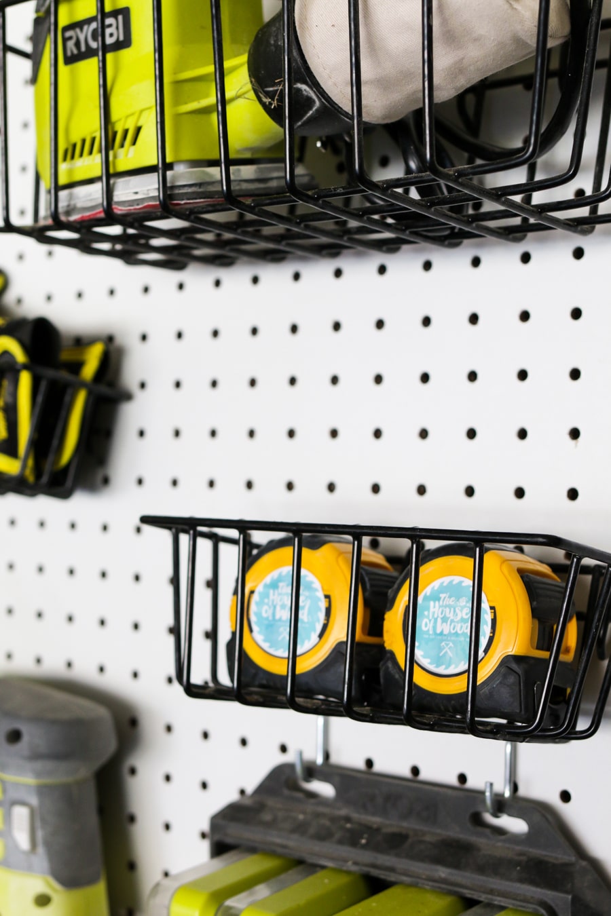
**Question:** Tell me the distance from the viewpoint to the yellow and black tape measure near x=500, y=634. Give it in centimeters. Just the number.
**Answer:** 57.2

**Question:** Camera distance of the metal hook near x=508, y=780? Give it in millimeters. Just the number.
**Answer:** 644

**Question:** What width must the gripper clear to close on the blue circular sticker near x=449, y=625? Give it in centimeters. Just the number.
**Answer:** 3.9

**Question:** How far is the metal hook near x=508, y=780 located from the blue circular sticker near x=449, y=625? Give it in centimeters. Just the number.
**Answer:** 9.7

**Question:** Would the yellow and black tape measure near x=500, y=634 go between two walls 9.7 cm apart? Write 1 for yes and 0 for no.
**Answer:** 1

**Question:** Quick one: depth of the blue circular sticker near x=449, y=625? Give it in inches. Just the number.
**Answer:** 23.2

